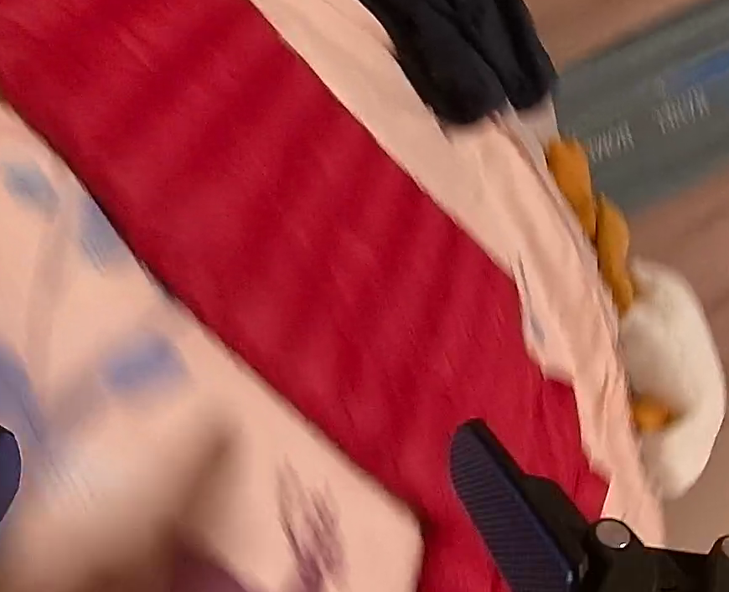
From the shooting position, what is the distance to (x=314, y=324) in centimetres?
17.8

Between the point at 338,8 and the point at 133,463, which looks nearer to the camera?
the point at 133,463

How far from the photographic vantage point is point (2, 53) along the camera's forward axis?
0.350 feet

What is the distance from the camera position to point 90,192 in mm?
127

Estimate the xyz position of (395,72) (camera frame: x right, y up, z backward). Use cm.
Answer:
(3.4, 18.9, -41.4)

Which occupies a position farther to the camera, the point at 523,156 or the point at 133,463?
the point at 523,156

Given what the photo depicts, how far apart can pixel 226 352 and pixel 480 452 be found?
0.08m

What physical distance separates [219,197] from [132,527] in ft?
0.34

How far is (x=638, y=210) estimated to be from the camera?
4.361 feet

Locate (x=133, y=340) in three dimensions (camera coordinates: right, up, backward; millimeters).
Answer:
(-58, -12, -122)

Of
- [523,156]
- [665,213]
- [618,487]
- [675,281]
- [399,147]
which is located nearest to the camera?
[399,147]

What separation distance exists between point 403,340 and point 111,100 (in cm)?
14.3

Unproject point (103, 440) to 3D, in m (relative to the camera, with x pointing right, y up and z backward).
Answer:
(-0.059, -0.034, -0.105)

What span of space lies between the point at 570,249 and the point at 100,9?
2.082 ft

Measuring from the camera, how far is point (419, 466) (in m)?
0.20

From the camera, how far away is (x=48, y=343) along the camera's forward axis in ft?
0.33

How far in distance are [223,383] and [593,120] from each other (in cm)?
140.7

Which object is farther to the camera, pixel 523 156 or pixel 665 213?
pixel 665 213

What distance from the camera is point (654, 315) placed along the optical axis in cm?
84.8

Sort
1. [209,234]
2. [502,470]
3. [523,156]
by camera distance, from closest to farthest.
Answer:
[502,470], [209,234], [523,156]

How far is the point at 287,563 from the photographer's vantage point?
0.458 feet

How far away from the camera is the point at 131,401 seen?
0.12 meters

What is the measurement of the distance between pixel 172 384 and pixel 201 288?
3.2 cm
